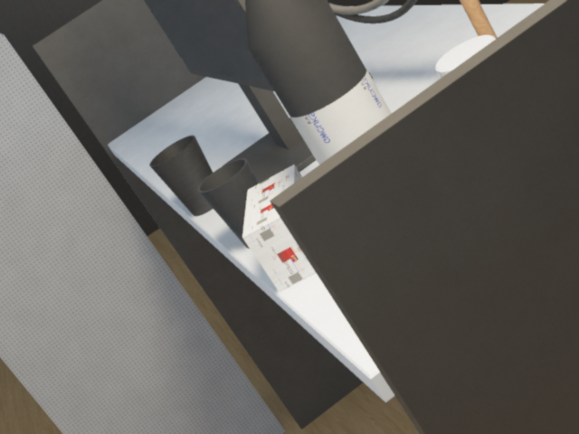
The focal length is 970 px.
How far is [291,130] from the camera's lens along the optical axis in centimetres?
136.6

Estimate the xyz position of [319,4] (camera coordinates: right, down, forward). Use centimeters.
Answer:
(2.8, -19.7, 89.8)

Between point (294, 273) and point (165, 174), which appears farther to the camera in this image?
point (165, 174)

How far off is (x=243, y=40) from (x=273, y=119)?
21.2 cm

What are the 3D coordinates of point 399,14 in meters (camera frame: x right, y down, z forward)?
(0.137, -0.252, 1.208)

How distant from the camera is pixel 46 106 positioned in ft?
6.991

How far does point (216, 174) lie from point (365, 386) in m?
1.405

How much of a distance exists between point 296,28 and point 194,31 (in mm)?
504

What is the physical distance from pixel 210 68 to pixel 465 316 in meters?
0.881

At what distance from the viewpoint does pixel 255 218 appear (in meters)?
1.008

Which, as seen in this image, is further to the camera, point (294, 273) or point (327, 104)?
point (294, 273)

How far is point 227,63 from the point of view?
131.3 centimetres

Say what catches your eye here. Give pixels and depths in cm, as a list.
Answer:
- cup (185,173): 133.2 cm
- monitor (229,58): 128.3 cm

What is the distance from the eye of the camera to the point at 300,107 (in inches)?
36.22

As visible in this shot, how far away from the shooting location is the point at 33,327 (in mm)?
2218

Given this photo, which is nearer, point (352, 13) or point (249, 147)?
point (352, 13)

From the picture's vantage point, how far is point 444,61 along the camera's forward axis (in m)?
0.997

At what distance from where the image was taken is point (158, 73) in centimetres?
216.0
